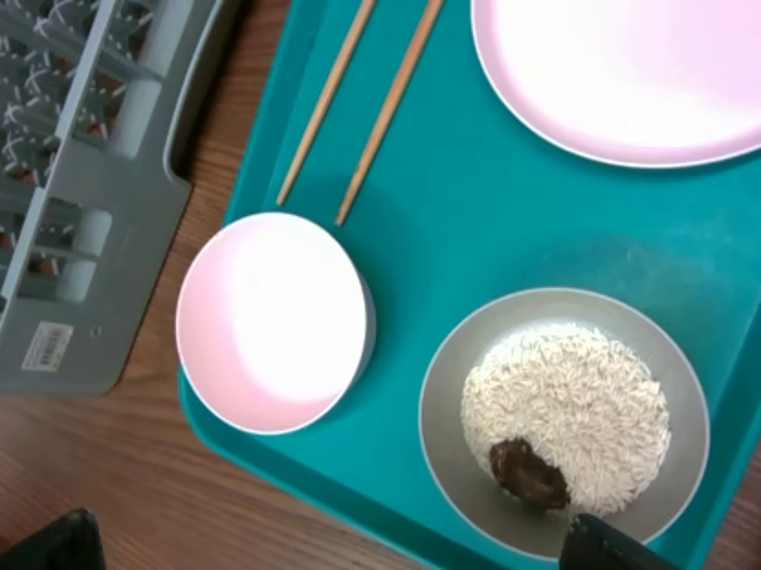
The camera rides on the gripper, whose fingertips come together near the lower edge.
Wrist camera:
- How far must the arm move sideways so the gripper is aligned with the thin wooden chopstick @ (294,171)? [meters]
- left: 0.023 m
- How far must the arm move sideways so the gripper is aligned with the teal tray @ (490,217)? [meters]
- right: 0.085 m
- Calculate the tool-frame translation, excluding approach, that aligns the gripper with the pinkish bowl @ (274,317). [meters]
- left: 0.035 m, down: 0.074 m
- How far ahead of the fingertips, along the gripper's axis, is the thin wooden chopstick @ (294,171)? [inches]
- 11.9 in
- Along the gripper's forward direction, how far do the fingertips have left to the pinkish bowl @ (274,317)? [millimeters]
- 260 mm
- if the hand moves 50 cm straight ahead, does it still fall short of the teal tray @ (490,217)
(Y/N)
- N
